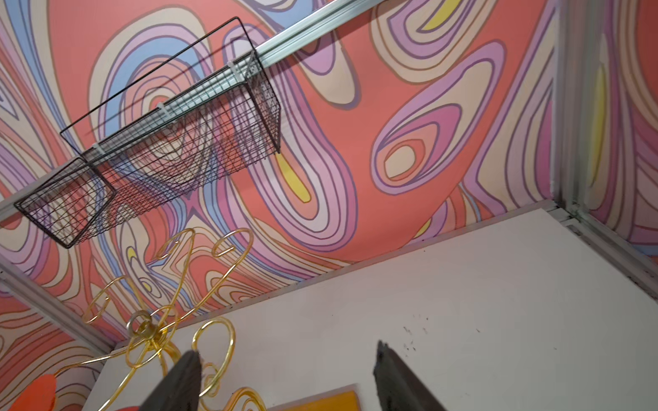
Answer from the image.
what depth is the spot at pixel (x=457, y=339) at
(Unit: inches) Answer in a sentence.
The estimated depth of the spot at pixel (x=457, y=339) from the camera is 19.0 inches.

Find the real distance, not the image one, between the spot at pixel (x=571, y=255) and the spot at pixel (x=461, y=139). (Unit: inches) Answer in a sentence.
The spot at pixel (x=571, y=255) and the spot at pixel (x=461, y=139) sit about 9.6 inches from each other.

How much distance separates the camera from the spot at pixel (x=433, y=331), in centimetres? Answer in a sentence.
The distance from the camera to the spot at pixel (x=433, y=331) is 50.2 centimetres.

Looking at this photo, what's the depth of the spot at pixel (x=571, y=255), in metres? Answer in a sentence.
The distance between the lens and the spot at pixel (x=571, y=255) is 0.526 metres.

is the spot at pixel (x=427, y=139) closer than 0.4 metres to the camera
no

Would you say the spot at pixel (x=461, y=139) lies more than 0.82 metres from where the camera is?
no

